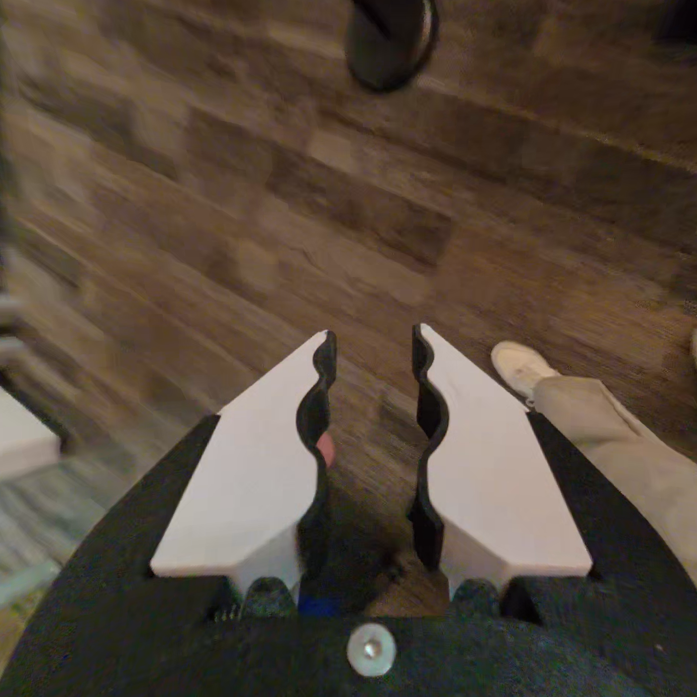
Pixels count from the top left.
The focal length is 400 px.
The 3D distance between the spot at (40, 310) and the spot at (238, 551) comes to 102.8 in.
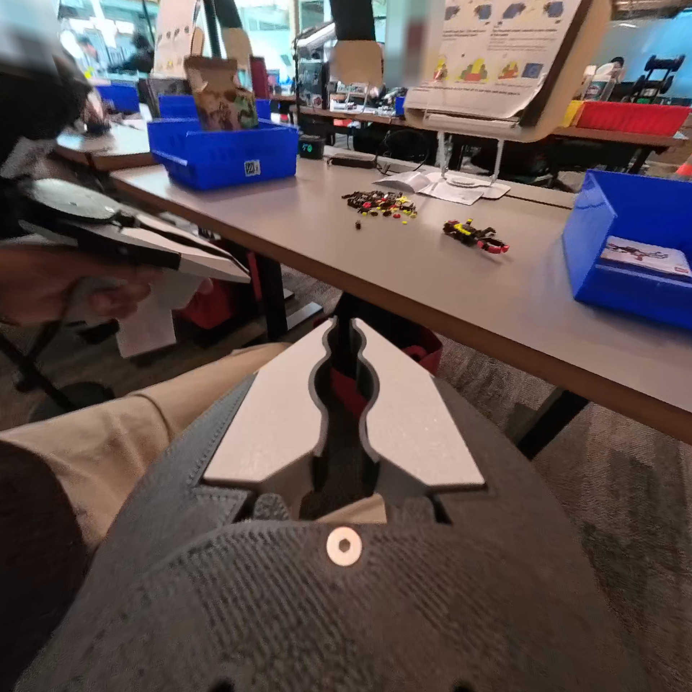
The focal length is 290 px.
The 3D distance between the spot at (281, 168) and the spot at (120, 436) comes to 27.5 in.
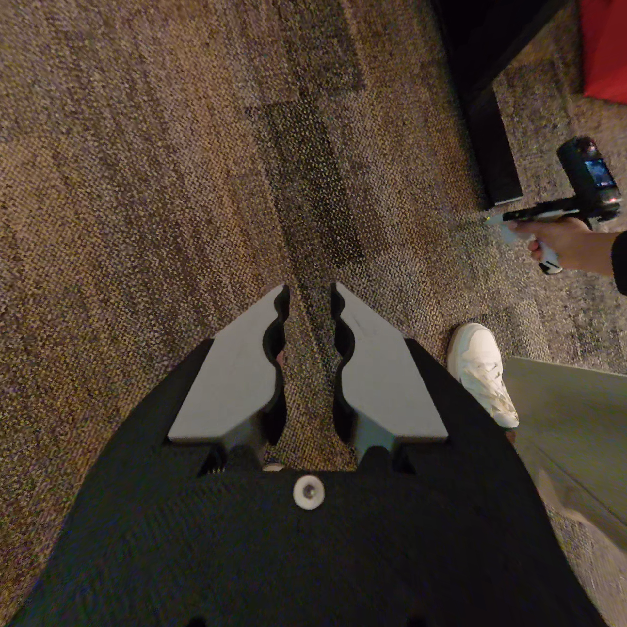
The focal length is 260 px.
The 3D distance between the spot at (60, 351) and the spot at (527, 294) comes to 35.0 in.
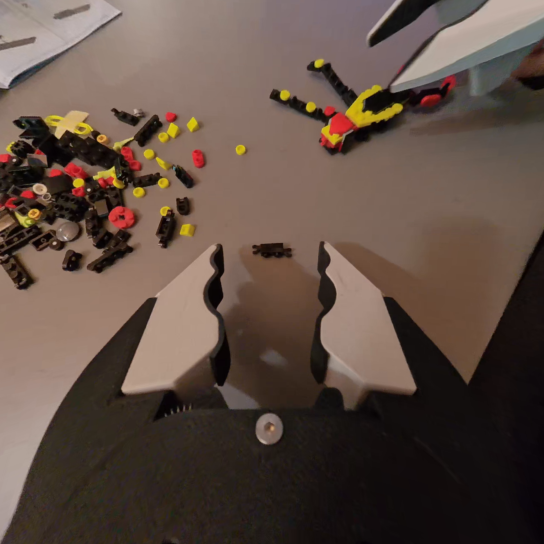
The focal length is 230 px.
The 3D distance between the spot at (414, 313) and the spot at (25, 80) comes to 15.1 in.
